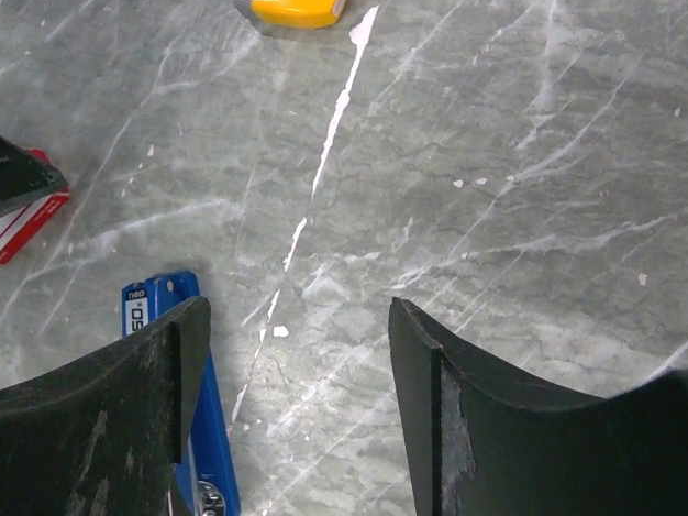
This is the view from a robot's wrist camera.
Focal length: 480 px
[request] Which way is the blue stapler from the fingertips, left or right, and how far?
a) left 6 cm
b) right 6 cm
[reply] a)
